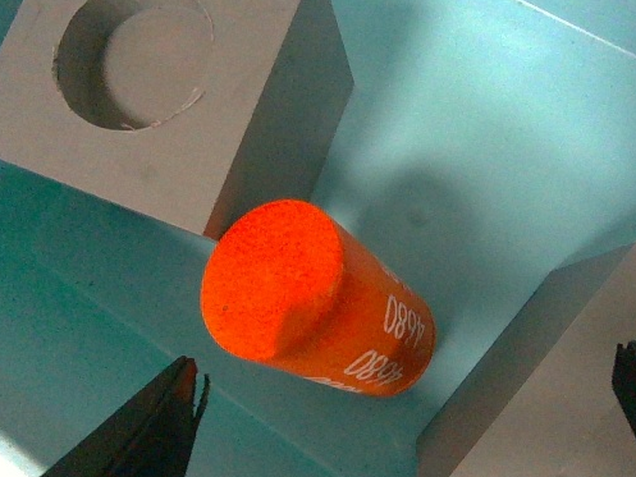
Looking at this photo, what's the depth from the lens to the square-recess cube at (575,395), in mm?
~123 millimeters
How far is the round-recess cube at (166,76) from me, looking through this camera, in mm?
~168 millimeters
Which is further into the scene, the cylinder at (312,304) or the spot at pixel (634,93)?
the spot at pixel (634,93)
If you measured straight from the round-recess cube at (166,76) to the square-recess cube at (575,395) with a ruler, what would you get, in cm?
~15.2 centimeters
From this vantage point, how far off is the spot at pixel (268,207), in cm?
~12.0 centimeters
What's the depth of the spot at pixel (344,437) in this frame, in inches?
~8.2 inches
